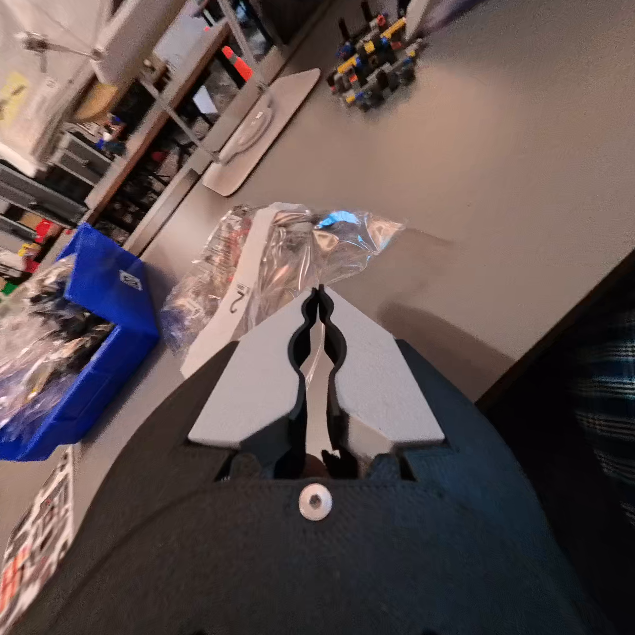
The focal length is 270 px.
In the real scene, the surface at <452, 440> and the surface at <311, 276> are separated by 15 cm, point to point.
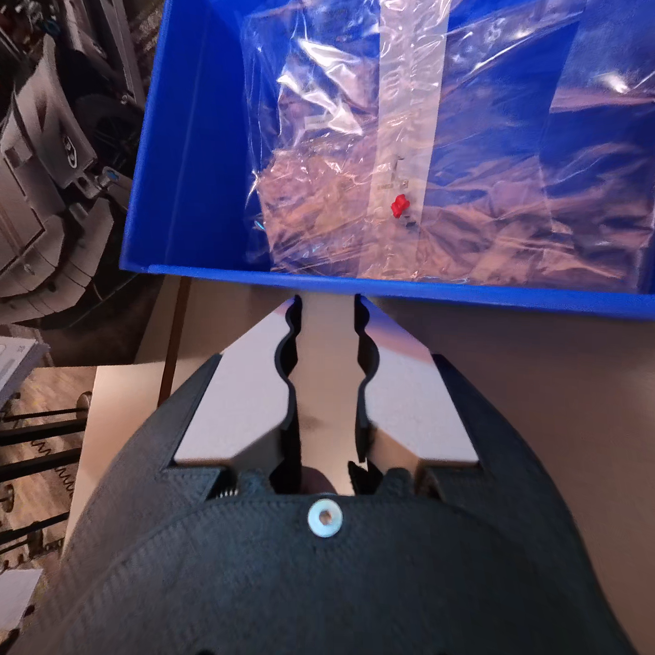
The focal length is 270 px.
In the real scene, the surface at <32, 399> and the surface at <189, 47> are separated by 361 cm, point to point.
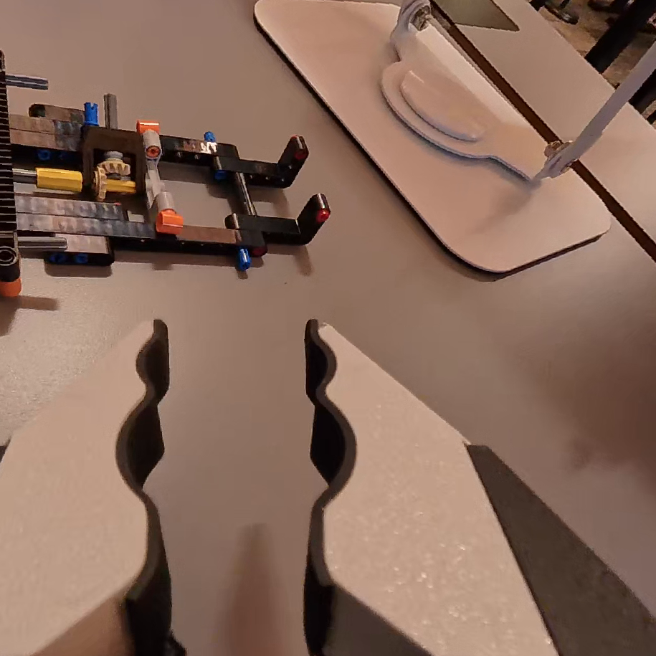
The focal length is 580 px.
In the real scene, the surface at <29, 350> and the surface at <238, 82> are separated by 20 cm, point to point.
